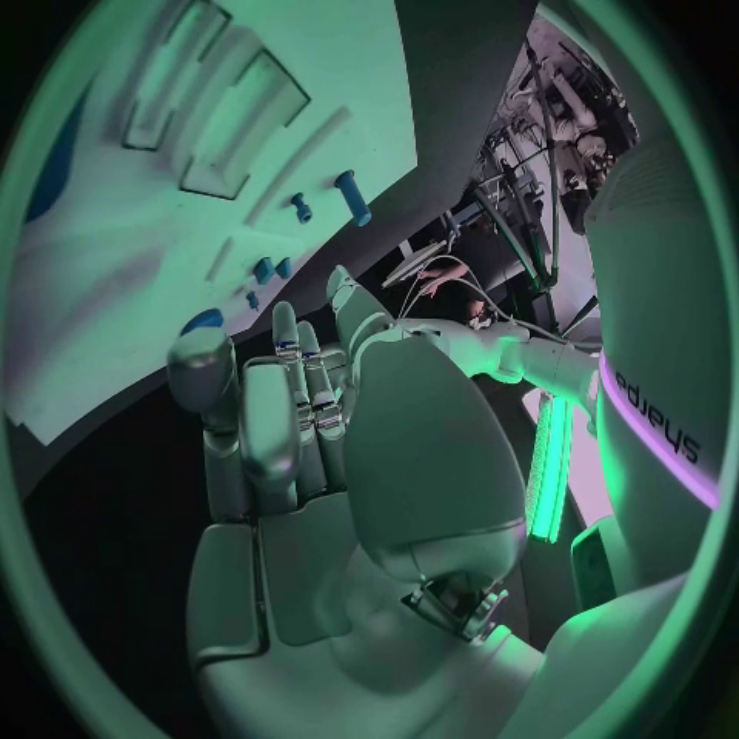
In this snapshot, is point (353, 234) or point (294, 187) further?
point (353, 234)

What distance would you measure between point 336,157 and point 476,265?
1614mm

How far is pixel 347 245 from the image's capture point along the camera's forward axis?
37.6 centimetres

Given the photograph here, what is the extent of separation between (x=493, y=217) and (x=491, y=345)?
364mm

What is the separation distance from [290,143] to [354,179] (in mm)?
95

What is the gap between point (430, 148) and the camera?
0.202m

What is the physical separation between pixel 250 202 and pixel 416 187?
28.3 cm

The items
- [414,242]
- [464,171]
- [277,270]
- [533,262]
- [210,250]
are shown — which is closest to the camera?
[210,250]

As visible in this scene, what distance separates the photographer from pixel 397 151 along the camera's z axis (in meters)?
0.178

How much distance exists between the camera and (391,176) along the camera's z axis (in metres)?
0.220

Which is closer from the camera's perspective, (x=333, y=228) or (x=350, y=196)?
(x=350, y=196)

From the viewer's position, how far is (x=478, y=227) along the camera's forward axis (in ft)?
4.256

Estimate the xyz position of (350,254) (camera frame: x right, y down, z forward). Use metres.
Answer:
(-0.029, -0.205, 0.439)

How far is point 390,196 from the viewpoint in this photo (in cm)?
28.1

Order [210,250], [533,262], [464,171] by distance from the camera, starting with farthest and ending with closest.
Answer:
[533,262], [464,171], [210,250]

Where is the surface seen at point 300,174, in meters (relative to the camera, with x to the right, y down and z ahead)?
(-0.049, -0.122, 0.132)

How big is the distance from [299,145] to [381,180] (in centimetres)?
14.0

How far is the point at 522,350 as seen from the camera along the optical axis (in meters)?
0.385

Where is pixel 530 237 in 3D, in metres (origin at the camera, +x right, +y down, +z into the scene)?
(0.536, -0.335, 0.484)

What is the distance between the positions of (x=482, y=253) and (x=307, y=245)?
1556 mm

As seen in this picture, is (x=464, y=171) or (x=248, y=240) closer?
(x=248, y=240)

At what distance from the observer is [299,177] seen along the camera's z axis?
0.134 metres

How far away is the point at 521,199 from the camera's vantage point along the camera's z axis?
46.0cm
